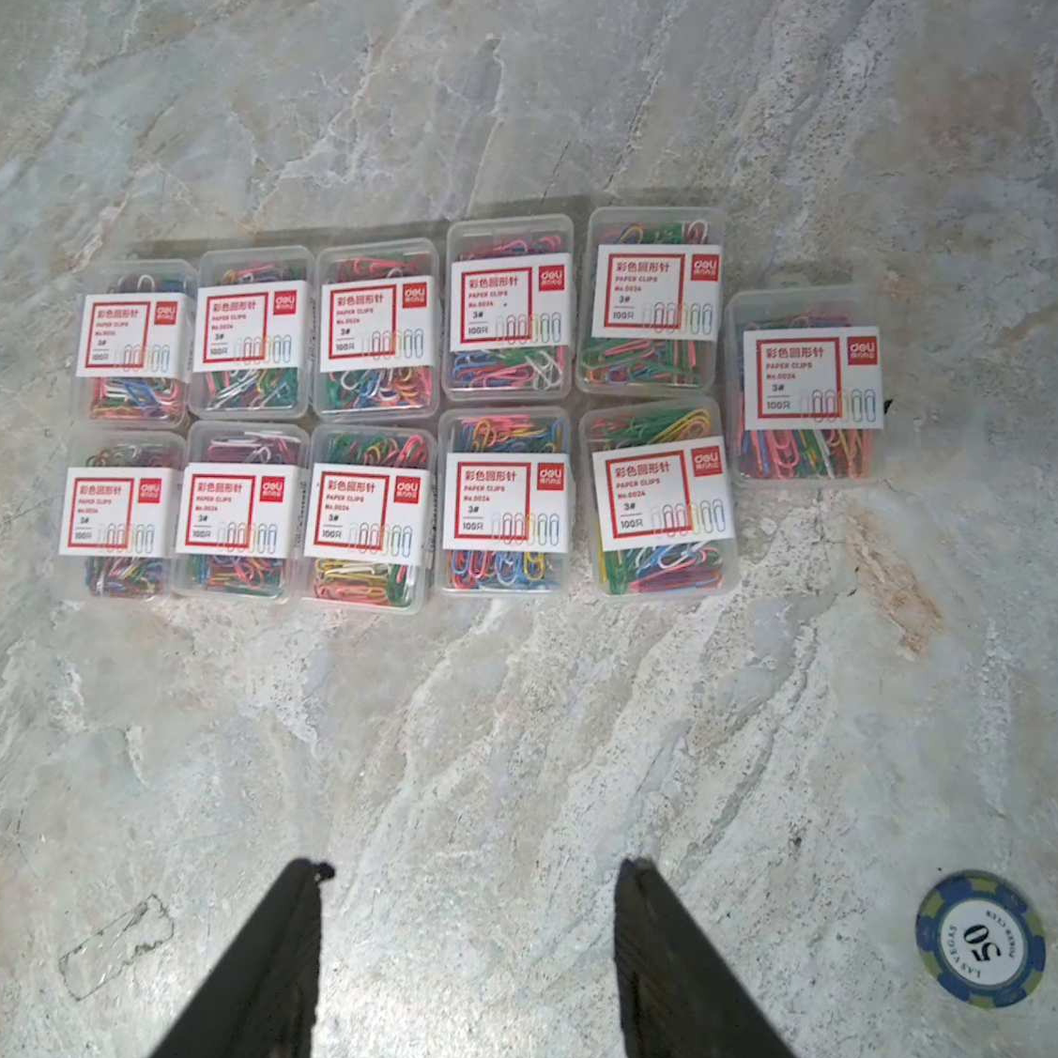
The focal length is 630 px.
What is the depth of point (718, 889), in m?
0.24
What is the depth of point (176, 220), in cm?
31.0
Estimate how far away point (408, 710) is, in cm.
26.5
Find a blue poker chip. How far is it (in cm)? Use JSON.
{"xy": [982, 941], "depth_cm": 22.4}
